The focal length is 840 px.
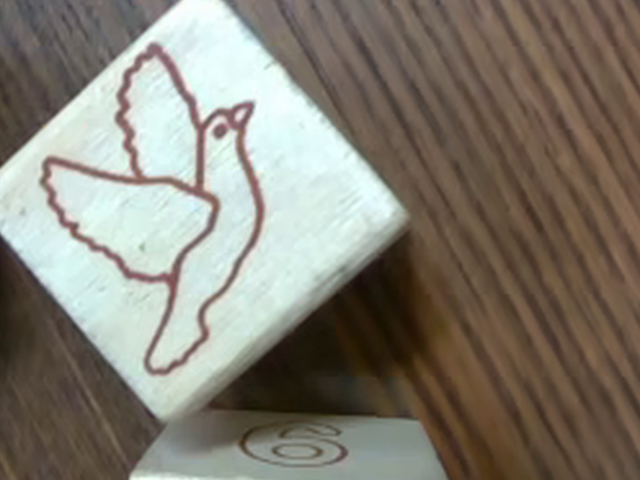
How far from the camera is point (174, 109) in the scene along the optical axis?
75 mm

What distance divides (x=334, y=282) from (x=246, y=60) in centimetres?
2.1

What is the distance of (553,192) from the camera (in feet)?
0.34

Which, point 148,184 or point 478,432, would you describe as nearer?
point 148,184

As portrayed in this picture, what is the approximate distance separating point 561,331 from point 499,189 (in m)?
0.02

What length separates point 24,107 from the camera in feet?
0.35

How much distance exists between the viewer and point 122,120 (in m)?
0.07

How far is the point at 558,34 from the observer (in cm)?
10.3

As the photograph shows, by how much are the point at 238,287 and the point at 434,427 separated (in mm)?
42

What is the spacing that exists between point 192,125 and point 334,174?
0.01 m

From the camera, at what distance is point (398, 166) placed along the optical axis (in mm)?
104

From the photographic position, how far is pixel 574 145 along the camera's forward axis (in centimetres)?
10.3

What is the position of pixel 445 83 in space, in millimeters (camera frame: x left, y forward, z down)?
(-15, 103, -19)

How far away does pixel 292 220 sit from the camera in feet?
0.24

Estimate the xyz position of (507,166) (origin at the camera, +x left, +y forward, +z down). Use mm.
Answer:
(-23, 103, -9)

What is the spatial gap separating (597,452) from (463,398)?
0.058 ft

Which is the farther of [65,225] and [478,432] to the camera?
[478,432]

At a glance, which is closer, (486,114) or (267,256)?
(267,256)

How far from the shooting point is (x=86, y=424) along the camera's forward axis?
0.11m

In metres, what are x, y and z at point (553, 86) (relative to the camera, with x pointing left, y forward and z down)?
(-0.028, 0.103, -0.018)
